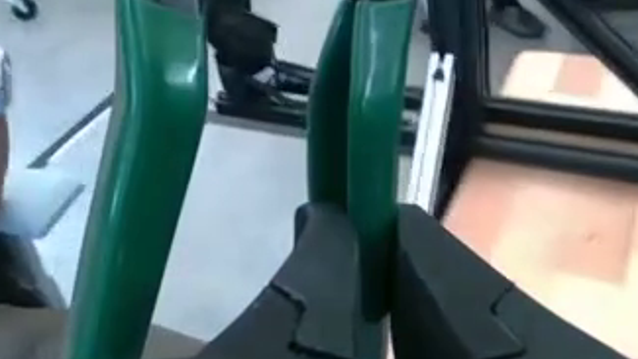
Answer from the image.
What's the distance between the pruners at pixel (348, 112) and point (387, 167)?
Approximately 1.1 cm.
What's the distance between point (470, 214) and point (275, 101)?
Approximately 25.2 cm.
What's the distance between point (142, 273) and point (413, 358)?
Approximately 4.6 cm.
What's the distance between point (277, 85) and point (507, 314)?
Approximately 62.8 cm.
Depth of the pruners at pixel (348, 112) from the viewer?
Approximately 10.1 cm.
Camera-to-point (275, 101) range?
Approximately 68.4 cm.
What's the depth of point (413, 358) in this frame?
Approximately 8.6 cm.
